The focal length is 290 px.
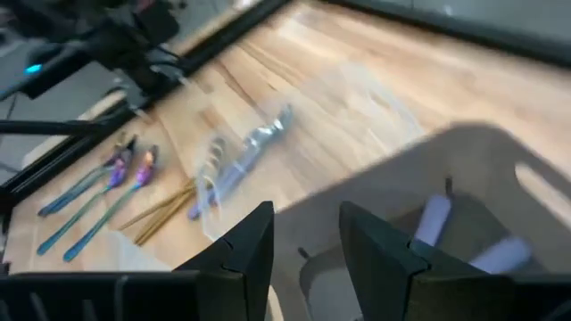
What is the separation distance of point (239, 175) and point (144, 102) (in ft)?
1.081

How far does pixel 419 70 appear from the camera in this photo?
1.218 ft

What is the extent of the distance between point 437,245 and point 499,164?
0.082 metres

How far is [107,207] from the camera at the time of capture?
45.1 cm

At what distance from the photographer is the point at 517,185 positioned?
204 millimetres

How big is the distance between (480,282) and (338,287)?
231mm

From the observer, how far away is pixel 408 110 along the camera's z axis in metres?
0.340

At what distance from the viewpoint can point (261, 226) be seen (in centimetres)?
8.3

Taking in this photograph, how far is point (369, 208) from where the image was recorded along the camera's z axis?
10.04 inches

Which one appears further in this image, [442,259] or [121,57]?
[121,57]

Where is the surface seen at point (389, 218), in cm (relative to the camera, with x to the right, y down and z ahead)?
(10.0, 5.4, 27.2)

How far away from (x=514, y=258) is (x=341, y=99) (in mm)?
256

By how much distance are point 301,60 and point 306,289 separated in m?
0.366

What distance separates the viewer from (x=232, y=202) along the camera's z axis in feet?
1.175

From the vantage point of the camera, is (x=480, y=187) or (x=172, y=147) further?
(x=172, y=147)

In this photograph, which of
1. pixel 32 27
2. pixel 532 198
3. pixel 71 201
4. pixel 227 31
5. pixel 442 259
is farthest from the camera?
pixel 227 31

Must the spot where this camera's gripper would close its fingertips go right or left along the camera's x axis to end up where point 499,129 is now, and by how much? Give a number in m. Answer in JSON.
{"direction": "right", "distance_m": 0.134}

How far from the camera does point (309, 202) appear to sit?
23.1 cm

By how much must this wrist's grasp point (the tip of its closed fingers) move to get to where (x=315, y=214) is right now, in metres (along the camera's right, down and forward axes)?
(0.016, 0.025, 0.133)

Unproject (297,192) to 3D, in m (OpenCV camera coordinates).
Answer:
(0.015, 0.034, 0.330)

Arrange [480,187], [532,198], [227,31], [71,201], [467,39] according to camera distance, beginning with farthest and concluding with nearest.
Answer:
[227,31], [71,201], [467,39], [480,187], [532,198]

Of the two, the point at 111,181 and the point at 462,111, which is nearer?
the point at 462,111

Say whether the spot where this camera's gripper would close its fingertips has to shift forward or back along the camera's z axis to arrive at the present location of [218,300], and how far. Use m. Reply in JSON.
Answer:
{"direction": "back", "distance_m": 0.066}

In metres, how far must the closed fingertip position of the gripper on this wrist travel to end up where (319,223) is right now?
0.147

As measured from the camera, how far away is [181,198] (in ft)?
1.294

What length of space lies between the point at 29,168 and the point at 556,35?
89.1 cm

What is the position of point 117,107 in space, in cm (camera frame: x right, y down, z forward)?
(-35.3, -11.6, 60.7)
